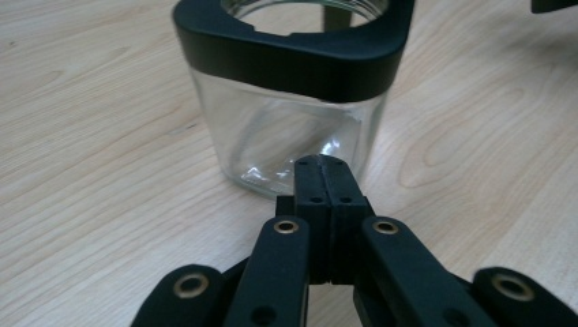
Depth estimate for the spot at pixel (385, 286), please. roughly 6.0 cm
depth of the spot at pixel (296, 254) roughly 6.3 cm
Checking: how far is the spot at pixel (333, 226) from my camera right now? roughly 8.1 cm
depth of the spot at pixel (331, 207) roughly 8.0 cm
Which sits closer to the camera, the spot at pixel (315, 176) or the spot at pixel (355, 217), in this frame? the spot at pixel (355, 217)
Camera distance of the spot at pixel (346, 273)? roughly 8.3 cm
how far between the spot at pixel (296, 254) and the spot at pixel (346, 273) roughly 2.7 cm
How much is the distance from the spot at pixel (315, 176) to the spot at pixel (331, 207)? roughly 2.4 cm
